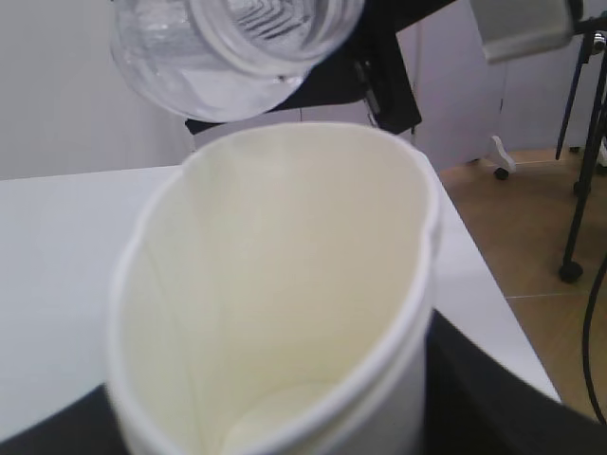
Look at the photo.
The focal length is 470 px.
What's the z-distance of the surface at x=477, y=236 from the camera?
Approximately 4.9 feet.

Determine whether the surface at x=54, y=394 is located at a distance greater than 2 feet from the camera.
No.

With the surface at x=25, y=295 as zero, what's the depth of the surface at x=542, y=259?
Approximately 3.4 feet.

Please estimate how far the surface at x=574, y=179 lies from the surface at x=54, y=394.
Approximately 6.2 feet.

